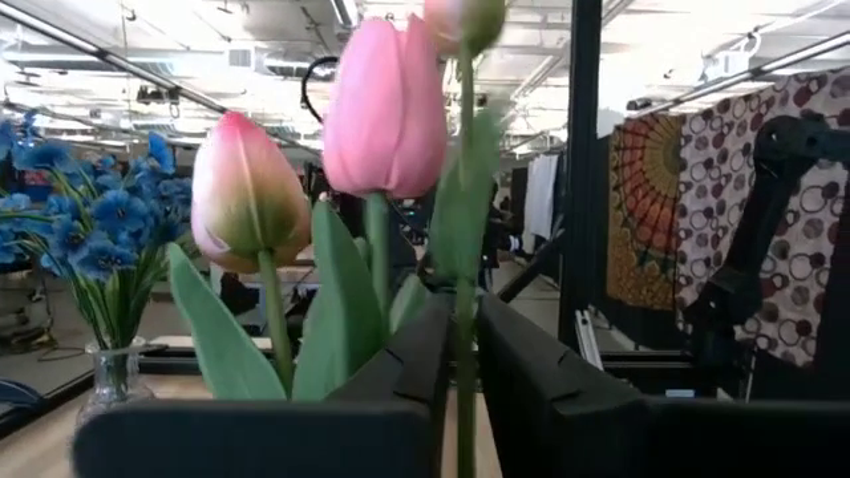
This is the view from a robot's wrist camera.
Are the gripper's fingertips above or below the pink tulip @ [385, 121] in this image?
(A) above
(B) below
B
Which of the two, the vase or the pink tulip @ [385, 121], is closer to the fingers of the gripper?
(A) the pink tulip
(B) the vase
A
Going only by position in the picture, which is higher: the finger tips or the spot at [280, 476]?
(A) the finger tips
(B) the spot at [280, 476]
A
